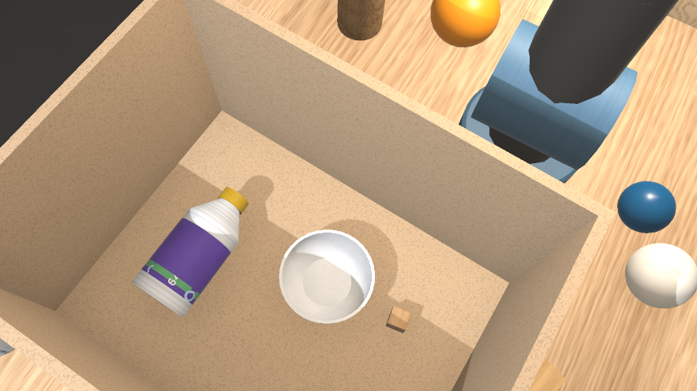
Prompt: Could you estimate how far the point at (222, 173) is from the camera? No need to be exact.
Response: 651 mm.

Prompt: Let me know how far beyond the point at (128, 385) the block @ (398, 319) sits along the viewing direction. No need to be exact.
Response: 130 mm.

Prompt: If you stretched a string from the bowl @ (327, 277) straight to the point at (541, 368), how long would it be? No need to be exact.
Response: 238 mm.

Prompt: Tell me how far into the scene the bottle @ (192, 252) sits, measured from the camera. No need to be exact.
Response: 555 mm.

